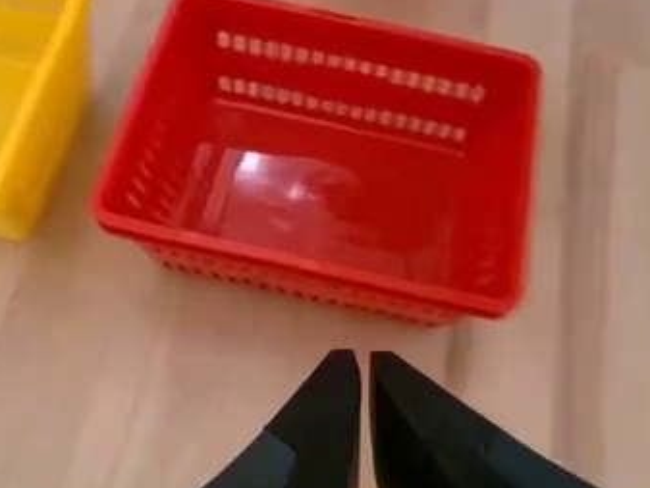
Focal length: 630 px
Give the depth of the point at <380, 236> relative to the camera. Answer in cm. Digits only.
28.1
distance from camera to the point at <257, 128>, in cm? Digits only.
29.7
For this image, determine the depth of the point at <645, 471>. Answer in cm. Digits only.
25.2
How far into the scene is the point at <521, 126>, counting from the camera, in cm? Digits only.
24.2
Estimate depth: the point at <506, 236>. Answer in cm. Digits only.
22.5
